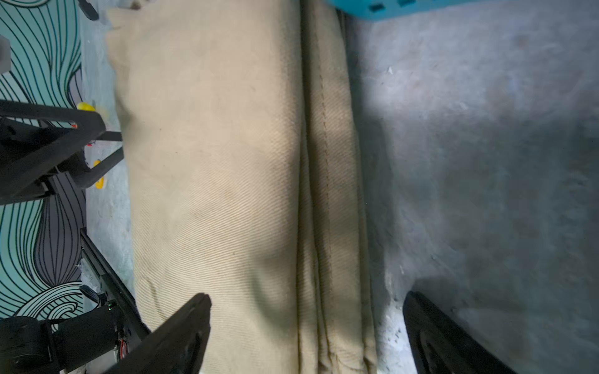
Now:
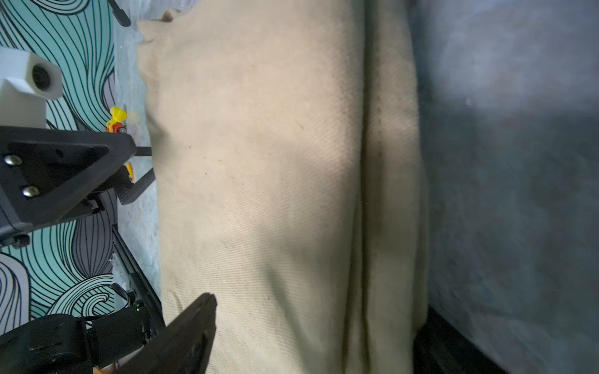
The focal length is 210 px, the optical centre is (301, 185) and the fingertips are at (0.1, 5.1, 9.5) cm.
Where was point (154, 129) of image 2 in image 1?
[124, 114]
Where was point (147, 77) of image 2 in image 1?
[116, 64]
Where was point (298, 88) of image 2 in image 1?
[251, 70]
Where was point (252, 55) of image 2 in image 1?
[212, 38]
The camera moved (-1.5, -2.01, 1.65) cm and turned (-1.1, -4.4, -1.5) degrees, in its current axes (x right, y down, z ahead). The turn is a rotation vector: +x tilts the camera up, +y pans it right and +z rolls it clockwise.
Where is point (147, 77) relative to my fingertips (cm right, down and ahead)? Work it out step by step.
In image 1: (116, 64)
Lens distortion: small, but non-square pixels can throw off triangulation
Estimated depth ~ 18.6 cm
Right of the camera ~ -13.8 cm
Down from the camera ~ -8.9 cm
Offset = (right, down, depth) - fingertips = (-13.8, -8.9, 18.6) - (0.1, 5.1, 9.5) = (-13.9, -14.0, 9.1) cm
Is that point where the fingertips would close? no
